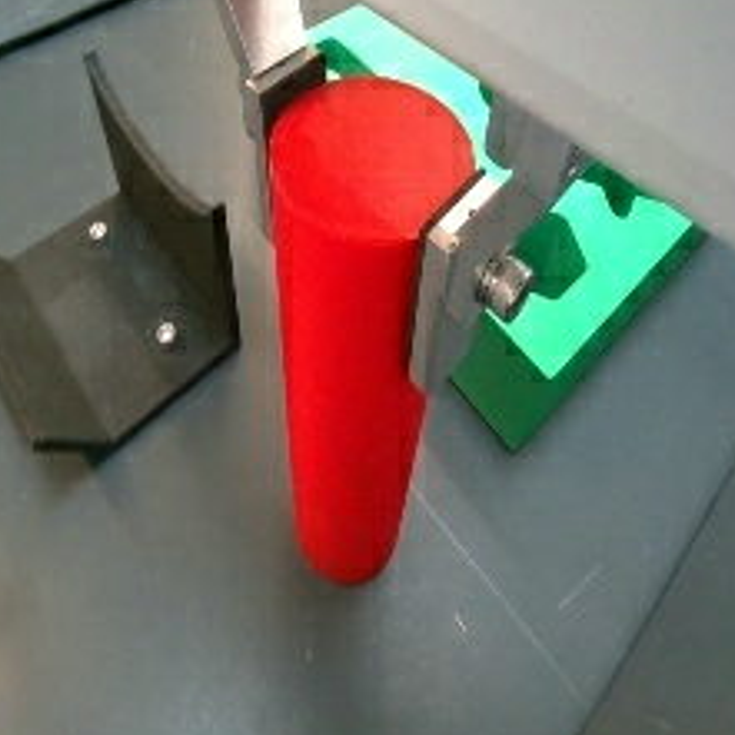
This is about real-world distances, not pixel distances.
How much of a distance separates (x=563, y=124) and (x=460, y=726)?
0.192m

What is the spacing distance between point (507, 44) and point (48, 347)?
26.0cm

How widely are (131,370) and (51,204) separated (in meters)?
0.126

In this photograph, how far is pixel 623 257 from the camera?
0.881ft

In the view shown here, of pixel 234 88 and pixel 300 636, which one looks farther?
pixel 234 88

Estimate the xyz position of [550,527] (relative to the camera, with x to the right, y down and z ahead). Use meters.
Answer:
(0.088, 0.058, 0.254)

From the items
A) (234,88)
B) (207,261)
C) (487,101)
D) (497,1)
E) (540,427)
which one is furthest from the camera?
(234,88)

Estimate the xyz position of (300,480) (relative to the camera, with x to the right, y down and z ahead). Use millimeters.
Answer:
(-25, 32, 194)

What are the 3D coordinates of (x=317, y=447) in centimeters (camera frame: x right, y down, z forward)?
(-1.6, 1.9, 16.7)

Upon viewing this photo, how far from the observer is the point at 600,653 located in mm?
229

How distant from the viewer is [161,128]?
1.187 ft

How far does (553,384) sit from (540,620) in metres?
0.079

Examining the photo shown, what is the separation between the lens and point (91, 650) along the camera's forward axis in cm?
20.8

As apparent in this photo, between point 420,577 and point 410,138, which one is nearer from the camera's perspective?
point 410,138

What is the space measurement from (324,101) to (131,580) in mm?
178

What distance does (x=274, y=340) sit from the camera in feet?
0.945

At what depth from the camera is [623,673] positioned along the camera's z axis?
0.216 m

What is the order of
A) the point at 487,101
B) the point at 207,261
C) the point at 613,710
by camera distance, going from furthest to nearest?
the point at 487,101 > the point at 207,261 > the point at 613,710

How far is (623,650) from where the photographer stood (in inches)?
9.11

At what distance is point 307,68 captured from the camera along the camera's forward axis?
137mm

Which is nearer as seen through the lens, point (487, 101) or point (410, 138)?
point (410, 138)

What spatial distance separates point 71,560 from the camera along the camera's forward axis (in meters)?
0.223

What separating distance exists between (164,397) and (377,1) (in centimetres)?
20.6
